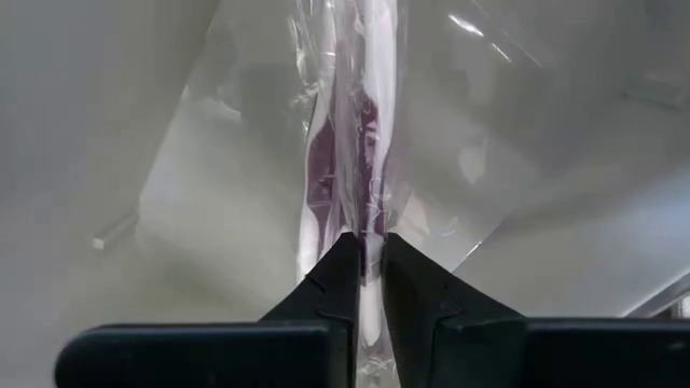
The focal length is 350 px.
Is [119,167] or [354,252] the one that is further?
[119,167]

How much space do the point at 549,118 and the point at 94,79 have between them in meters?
0.154

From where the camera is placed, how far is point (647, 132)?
0.096 meters

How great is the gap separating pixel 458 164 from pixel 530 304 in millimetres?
49

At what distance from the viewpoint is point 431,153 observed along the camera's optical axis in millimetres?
120

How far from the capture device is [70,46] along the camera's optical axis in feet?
0.385

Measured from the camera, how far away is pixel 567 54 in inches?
4.06

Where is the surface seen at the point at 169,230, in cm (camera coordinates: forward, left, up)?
(14.5, 7.2, -1.6)

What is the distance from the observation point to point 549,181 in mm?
118

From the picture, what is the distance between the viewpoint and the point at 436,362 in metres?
0.060

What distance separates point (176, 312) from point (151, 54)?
0.102 metres

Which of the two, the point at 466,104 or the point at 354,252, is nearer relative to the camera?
the point at 354,252

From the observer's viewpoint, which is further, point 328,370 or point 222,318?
point 222,318

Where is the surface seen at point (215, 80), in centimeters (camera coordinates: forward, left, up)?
(11.7, 4.3, 3.7)

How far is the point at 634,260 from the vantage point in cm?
8.0

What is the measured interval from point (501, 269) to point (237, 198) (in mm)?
99

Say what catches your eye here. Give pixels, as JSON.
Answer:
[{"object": "purplish accent", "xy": [367, 128]}]

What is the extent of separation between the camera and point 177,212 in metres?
0.142
